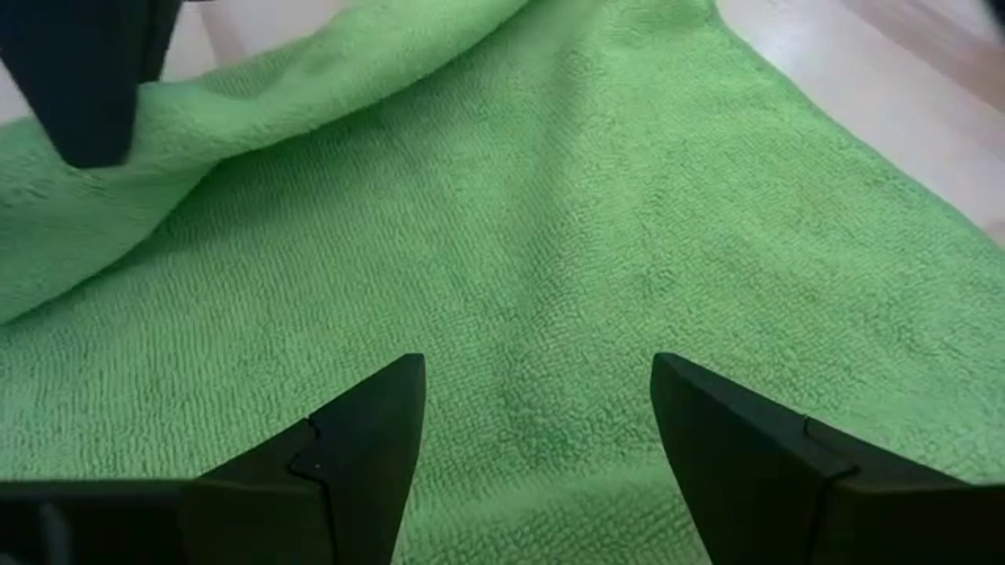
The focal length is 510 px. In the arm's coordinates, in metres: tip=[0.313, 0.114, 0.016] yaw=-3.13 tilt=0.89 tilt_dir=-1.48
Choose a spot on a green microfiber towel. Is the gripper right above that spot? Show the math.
Green microfiber towel: pixel (562, 198)
Where the gripper would land: (551, 413)
Error right in the image ≈ 0.008 m
Error up in the image ≈ 0.073 m
Image right, in the arm's axes = (cos(yaw), sin(yaw)) = (cos(-3.13), sin(-3.13)) = (-1.000, -0.012)
Image up, in the arm's axes = (-sin(yaw), cos(yaw)) = (0.012, -1.000)
Move = error right × image right + error up × image up = 0.008 × (-1.000, -0.012) + 0.073 × (0.012, -1.000) = (-0.007, -0.073) m
Target = tip + move = (0.313, 0.114) + (-0.007, -0.073) = (0.306, 0.041) m
Distance to move = √((-0.007)² + (-0.073)²) = 0.073 m
Lined up (within 0.02 m)? 0.073 ≥ 0.02, so no
